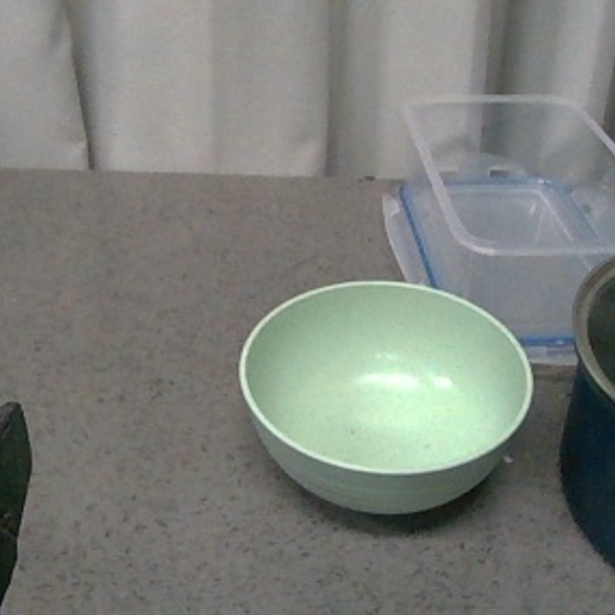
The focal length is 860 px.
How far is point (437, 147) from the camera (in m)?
0.67
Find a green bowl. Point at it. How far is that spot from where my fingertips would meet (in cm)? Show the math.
Where the fingertips would meet: pixel (363, 424), depth ≈ 10.0 cm
Green bowl: pixel (388, 392), depth ≈ 45.0 cm
Forward = object depth − fingertip depth = 45.0 − 10.0 = 35.0 cm
Right of the fingertips ≈ 4.1 cm
Down from the fingertips ≈ 6.1 cm
Total distance = √(forward² + right² + down²) = √(35.0² + 4.1² + 6.1²) = 35.8 cm
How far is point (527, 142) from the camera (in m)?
0.68
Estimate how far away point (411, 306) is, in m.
0.45
